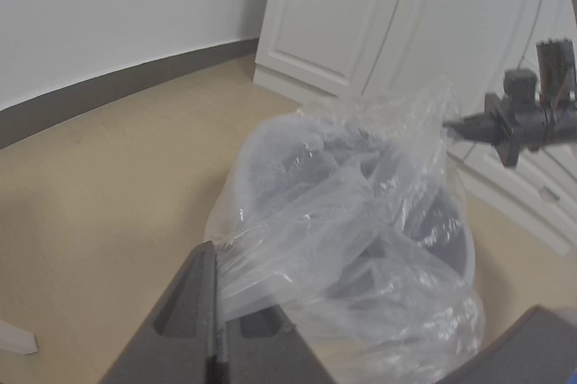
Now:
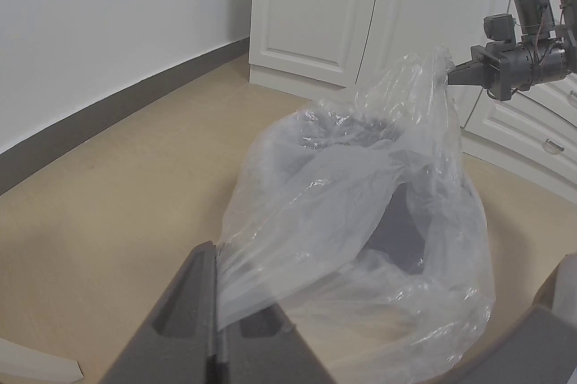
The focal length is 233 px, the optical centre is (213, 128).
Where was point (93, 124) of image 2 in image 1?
[87, 99]
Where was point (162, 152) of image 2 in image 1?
[152, 138]
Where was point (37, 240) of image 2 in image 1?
[11, 208]
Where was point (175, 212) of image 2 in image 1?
[153, 201]
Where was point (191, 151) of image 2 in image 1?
[181, 141]
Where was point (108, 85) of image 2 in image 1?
[109, 62]
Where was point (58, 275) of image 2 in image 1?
[25, 246]
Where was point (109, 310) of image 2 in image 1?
[70, 290]
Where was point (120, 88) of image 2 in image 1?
[120, 68]
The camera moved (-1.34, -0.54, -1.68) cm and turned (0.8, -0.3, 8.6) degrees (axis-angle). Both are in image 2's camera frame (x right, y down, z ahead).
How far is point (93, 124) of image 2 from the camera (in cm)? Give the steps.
In image 1: (87, 99)
Lens distortion: too large to triangulate
Depth by eye ≈ 62.0 cm
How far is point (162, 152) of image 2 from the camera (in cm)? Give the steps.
In image 1: (152, 138)
Lens distortion: small
With the camera's turn undone = (152, 138) rotated by (-0.8, 0.3, -8.6) degrees = (156, 150)
Parallax in x = 156 - 162 = -6 px, too small to triangulate
Depth by eye ≈ 58.4 cm
